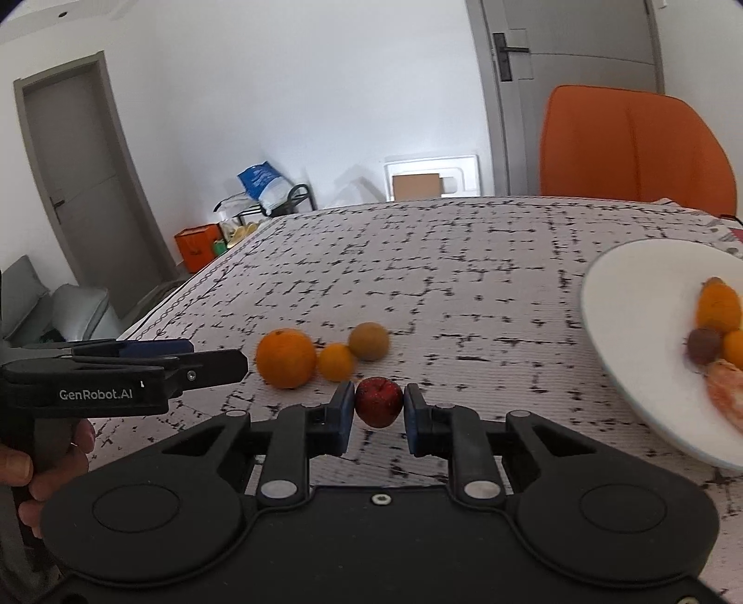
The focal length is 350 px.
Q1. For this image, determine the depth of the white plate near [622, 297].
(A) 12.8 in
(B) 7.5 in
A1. B

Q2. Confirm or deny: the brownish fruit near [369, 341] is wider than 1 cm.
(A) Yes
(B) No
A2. A

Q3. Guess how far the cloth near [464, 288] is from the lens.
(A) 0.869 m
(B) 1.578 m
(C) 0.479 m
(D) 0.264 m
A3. D

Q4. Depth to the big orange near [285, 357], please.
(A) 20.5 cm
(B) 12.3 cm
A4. A

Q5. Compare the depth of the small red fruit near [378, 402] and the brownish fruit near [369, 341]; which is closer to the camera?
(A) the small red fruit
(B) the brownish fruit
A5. A

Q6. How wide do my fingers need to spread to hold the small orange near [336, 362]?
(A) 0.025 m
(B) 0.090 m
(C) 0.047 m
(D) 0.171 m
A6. A

